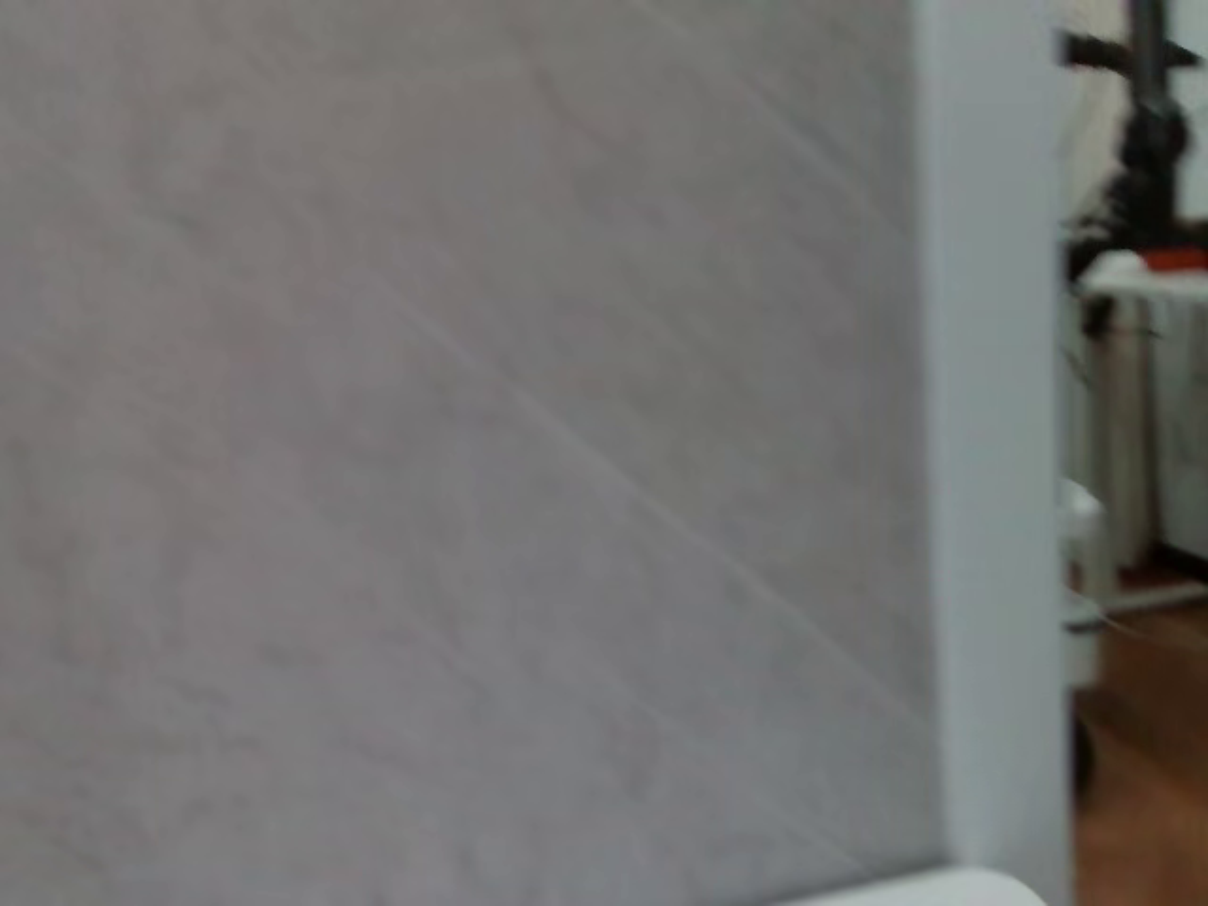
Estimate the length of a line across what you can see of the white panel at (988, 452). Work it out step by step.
Real span: about 6.1 cm
Opposite edges: (927, 454), (1057, 451)
Apparent span = sqrt((1057 - 927)^2 + (454 - 451)^2) = 130 px
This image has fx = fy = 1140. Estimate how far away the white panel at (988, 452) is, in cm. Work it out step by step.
Depth = focal length * real span / apparent span = 1140 * 6.1 / 130 = 53.5 cm
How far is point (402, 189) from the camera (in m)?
0.459
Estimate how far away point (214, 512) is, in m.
0.464
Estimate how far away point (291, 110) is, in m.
0.448
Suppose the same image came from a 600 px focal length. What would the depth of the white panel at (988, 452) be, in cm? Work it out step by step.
Depth = focal length * real span / apparent span = 600 * 6.1 / 130 = 28.2 cm
